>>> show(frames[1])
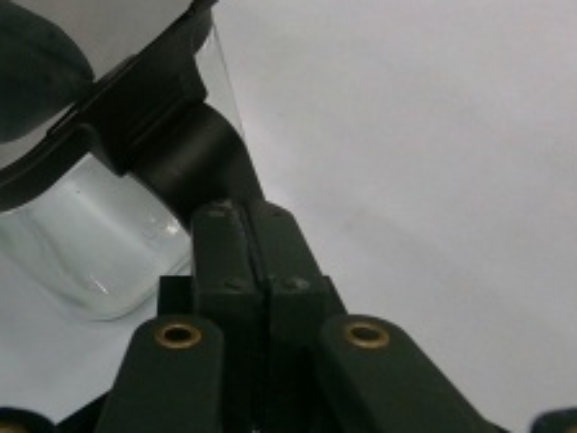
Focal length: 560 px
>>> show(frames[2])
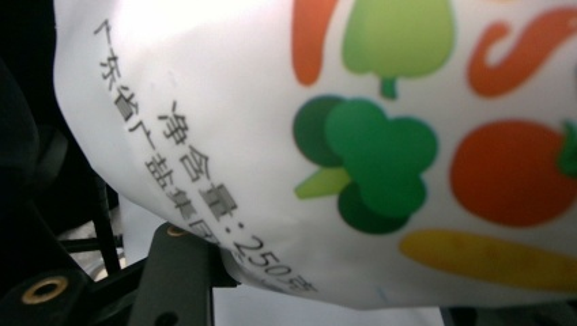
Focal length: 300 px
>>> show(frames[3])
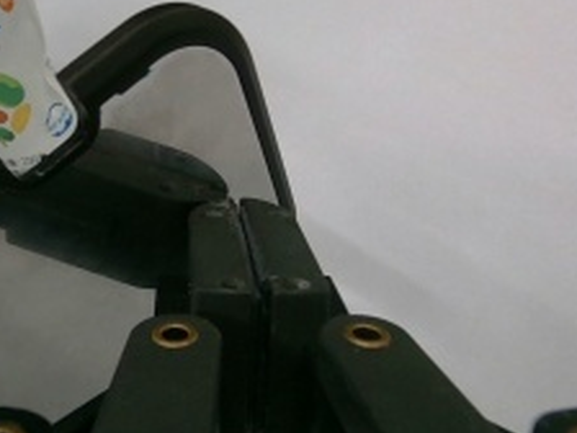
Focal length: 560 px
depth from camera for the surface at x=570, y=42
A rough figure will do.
30 centimeters
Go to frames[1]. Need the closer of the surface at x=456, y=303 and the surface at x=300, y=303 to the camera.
the surface at x=300, y=303
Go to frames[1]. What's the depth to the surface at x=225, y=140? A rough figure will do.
9 centimeters
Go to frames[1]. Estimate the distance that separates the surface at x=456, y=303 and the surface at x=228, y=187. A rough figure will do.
9 centimeters
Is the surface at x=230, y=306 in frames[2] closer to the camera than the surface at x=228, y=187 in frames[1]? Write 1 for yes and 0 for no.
0
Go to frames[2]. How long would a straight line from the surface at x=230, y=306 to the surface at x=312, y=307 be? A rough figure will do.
4 centimeters
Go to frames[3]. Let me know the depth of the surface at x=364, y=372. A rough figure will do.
7 centimeters
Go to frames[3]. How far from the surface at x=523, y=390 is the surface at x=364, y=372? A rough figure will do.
15 centimeters
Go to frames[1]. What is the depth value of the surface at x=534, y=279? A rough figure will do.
16 centimeters
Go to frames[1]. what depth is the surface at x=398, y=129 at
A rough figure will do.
18 centimeters
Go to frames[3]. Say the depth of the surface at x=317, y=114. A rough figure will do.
30 centimeters
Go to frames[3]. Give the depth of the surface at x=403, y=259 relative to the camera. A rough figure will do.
24 centimeters
